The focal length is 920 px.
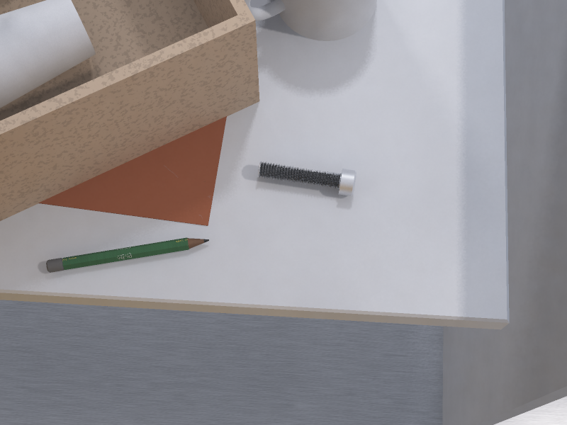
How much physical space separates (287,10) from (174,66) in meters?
0.143

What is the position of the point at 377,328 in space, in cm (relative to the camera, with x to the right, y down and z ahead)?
(15.7, 19.3, 154.2)

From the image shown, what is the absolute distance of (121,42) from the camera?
0.698 metres

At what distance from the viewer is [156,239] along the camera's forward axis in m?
0.654

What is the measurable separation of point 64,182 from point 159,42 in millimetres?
132

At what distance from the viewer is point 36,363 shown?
1.523m

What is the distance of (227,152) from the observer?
674mm

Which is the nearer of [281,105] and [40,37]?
[40,37]

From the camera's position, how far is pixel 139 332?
153.9 cm

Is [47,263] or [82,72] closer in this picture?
[47,263]

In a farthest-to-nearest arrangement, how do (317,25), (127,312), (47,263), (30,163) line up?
(127,312)
(317,25)
(47,263)
(30,163)

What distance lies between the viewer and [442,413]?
1.500m

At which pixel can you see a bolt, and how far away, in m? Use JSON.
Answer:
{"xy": [311, 176], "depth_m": 0.655}

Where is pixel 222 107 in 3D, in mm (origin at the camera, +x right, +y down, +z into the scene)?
(-44, -76, 665)

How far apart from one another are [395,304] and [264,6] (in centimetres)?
23.8

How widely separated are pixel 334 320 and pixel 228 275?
36.15 inches

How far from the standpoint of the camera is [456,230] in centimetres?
65.7

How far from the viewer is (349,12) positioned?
667 mm
